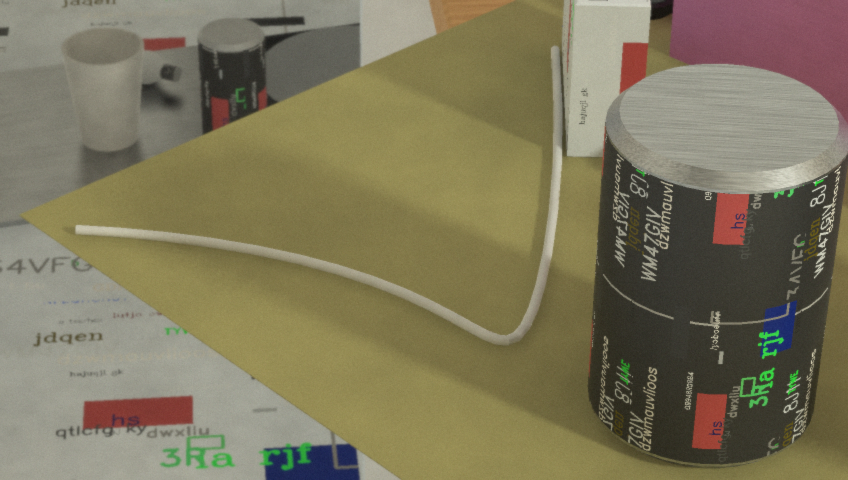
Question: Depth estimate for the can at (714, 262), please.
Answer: ~0.634 m.

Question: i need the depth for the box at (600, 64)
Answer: ~0.819 m.

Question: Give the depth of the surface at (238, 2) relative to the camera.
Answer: ~2.448 m.

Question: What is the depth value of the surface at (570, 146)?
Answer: ~0.839 m.

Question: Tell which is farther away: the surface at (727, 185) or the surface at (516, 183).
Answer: The surface at (516, 183).

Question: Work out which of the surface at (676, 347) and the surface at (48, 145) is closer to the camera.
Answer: The surface at (676, 347).

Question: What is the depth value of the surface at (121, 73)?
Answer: ~2.101 m.

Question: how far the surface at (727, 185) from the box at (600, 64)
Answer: ~0.205 m.

